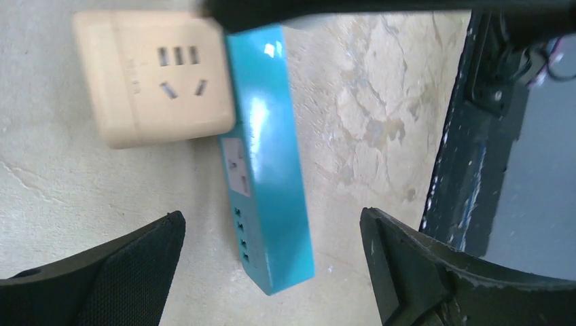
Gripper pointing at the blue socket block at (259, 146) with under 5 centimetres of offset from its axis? Yep
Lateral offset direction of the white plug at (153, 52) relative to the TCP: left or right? Left.
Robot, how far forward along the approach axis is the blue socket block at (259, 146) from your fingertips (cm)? 2.9 centimetres forward.
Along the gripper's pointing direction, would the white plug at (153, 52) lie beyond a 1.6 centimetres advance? Yep
